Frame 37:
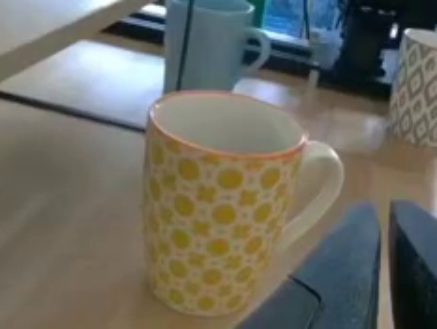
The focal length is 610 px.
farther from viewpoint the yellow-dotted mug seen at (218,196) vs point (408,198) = point (408,198)
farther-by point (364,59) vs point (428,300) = 652 mm
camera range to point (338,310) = 66 mm
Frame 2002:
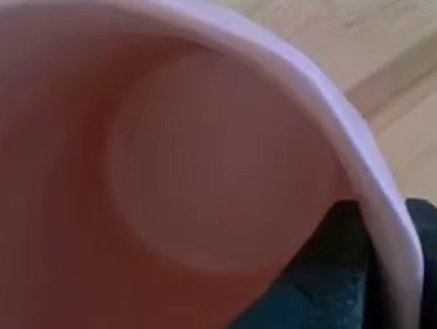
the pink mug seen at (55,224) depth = 136 mm
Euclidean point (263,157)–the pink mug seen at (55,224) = 48 mm
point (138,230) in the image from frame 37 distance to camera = 419 mm
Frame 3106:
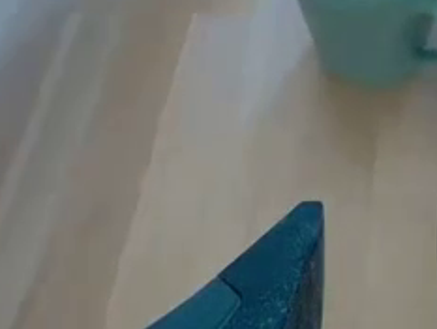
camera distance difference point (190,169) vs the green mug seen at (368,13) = 87 mm
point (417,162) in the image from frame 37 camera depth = 573 mm
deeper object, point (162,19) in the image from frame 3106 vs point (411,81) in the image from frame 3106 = point (162,19) in the image from frame 3106
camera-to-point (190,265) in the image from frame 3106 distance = 360 mm
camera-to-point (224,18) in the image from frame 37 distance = 581 mm
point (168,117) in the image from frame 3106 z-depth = 407 mm
